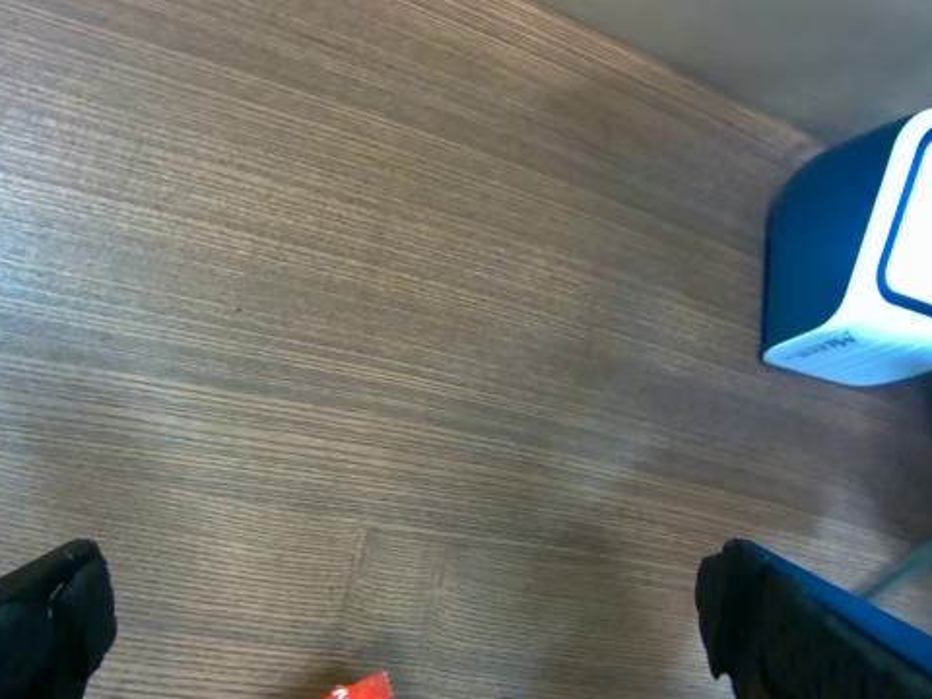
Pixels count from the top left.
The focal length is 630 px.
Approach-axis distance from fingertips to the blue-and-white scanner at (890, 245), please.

~21.2 cm

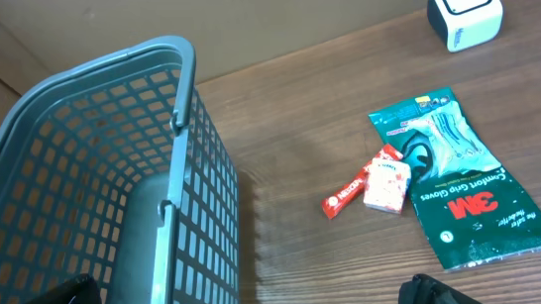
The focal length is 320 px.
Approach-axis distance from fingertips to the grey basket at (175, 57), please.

~37.2 cm

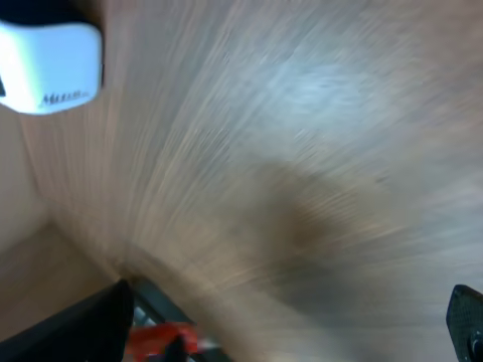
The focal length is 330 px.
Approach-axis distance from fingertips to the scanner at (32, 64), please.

~15.4 cm

